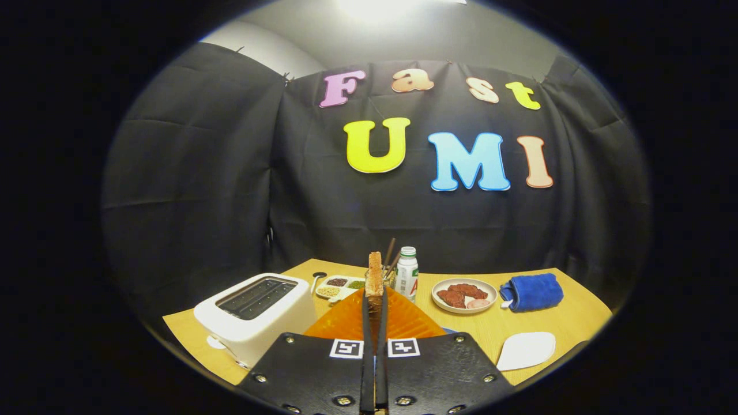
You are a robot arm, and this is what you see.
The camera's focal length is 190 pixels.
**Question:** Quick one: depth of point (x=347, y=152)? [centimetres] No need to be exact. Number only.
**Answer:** 86

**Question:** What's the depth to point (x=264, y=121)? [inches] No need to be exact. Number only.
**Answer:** 33

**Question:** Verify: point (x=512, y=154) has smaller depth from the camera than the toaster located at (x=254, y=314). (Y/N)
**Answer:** N

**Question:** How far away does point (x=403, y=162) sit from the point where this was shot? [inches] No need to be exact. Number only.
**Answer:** 32

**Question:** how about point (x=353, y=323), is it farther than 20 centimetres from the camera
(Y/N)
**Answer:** N

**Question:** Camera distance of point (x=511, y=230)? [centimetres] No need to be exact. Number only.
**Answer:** 67

